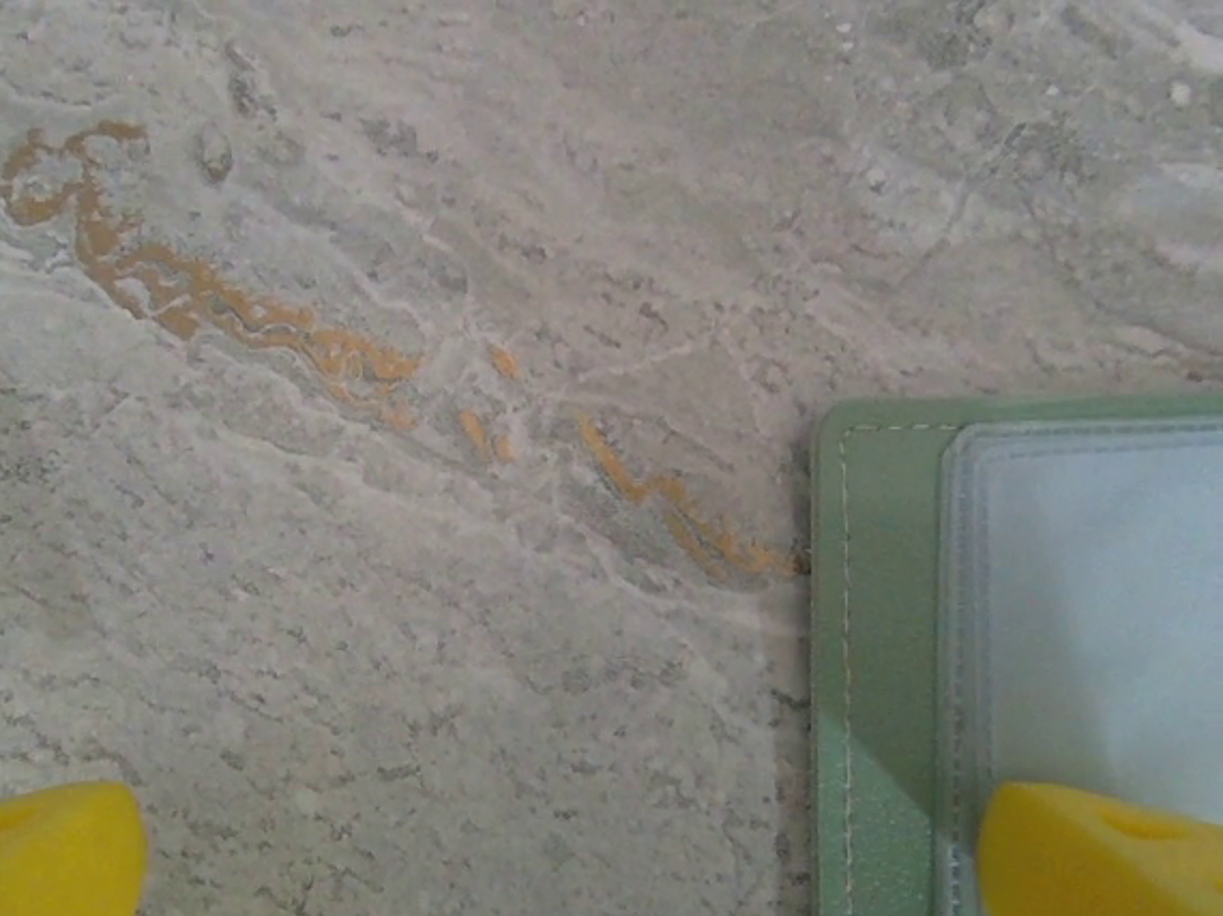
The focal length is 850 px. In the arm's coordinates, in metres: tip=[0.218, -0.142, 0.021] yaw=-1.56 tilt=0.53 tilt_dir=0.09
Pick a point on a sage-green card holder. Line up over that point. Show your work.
Sage-green card holder: pixel (891, 745)
Where the gripper would land: (562, 810)
Error right in the picture ≈ 0.040 m
Error up in the picture ≈ 0.008 m
Picture right, in the arm's axes = (cos(yaw), sin(yaw)) = (cos(-1.56), sin(-1.56)) = (0.011, -1.000)
Picture up, in the arm's axes = (-sin(yaw), cos(yaw)) = (1.000, 0.011)
Move = error right · picture right + error up · picture up = 0.040 · (0.011, -1.000) + 0.008 · (1.000, 0.011) = (0.008, -0.040) m
Target = tip + move = (0.218, -0.142) + (0.008, -0.040) = (0.226, -0.182) m
Length of the move = √(0.008² + (-0.040)²) = 0.041 m
Lined up already (within 0.02 m)? 0.041 ≥ 0.02, so no
